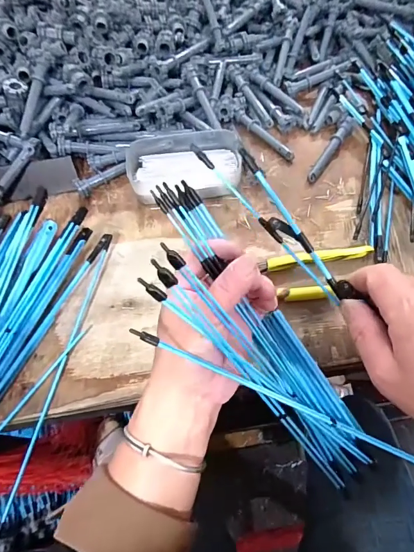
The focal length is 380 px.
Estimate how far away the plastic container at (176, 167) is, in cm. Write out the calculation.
Endpoints: (125, 172), (242, 159)
Real size ≈ 12.5 cm
Size in pixels = √((242 − 125)² + (172 − 159)²) = 118 px
Distance from the camera = focal length × real size / size in pixels = 380 × 12.5 / 118 = 40.3 cm
